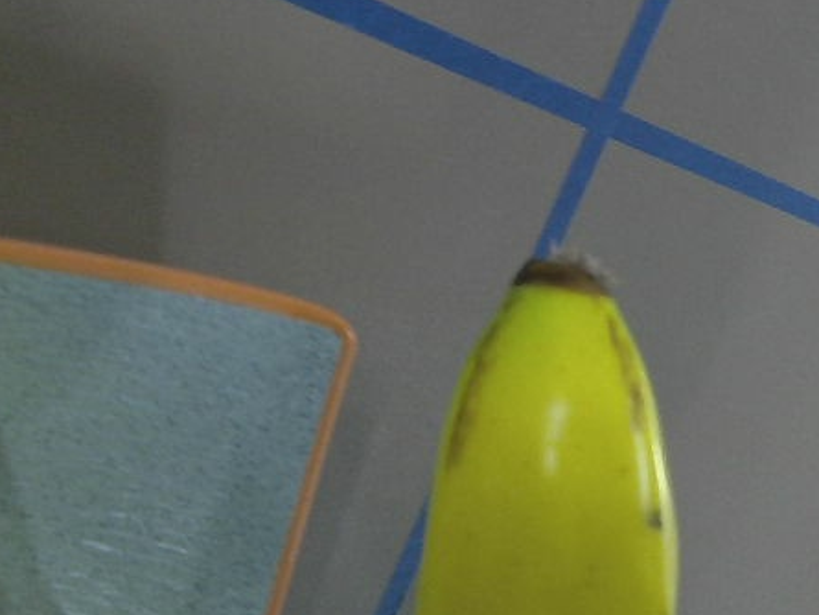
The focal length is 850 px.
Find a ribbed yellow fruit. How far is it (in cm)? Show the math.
Location: (549, 569)
Endpoints: (437, 470), (667, 470)
Apparent span = 667 - 437 = 230 px
Actual span ≈ 3.2 cm
Depth = focal length × actual span / apparent span = 850 × 3.2 / 230 = 11.8 cm
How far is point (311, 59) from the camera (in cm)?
24.0
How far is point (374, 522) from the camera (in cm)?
31.5
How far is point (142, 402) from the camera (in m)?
0.199
